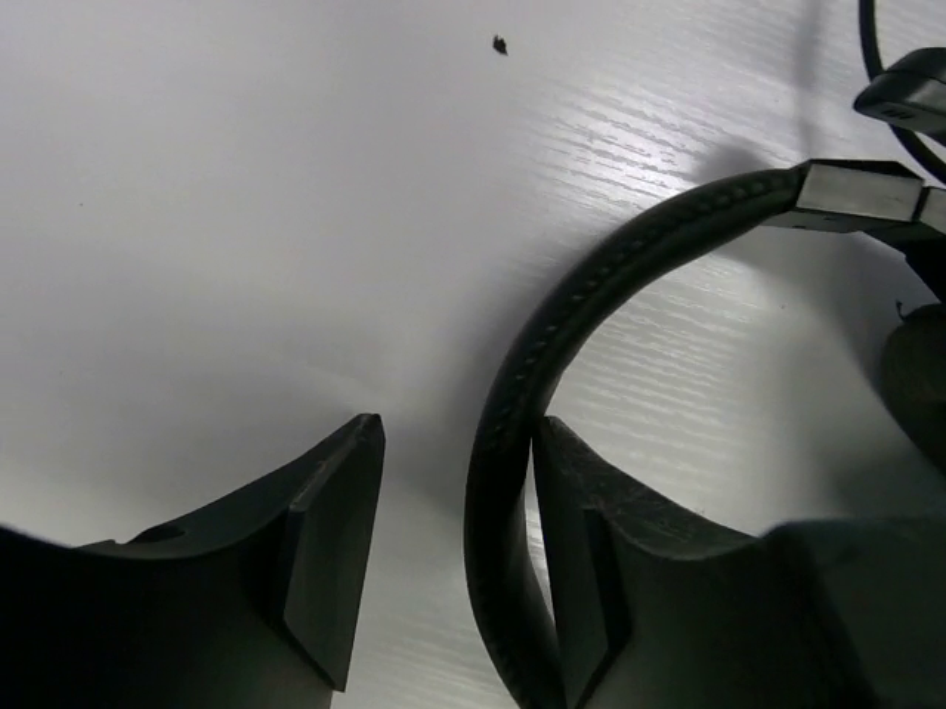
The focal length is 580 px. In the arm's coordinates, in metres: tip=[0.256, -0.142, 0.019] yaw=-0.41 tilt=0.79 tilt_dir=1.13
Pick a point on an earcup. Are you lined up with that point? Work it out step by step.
Earcup: at (914, 350)
Going straight down, the gripper lands at: (454, 418)
Error right in the image ≈ 0.119 m
Error up in the image ≈ 0.019 m
Image right, in the arm's axes = (cos(yaw), sin(yaw)) = (cos(-0.41), sin(-0.41)) = (0.917, -0.399)
Image up, in the arm's axes = (-sin(yaw), cos(yaw)) = (0.399, 0.917)
Move = error right × image right + error up × image up = 0.119 × (0.917, -0.399) + 0.019 × (0.399, 0.917) = (0.117, -0.030) m
Goal = tip + move = (0.256, -0.142) + (0.117, -0.030) = (0.373, -0.172) m
Distance to move = √(0.117² + (-0.030)²) = 0.121 m
Lined up (within 0.02 m)? 0.121 ≥ 0.02, so no
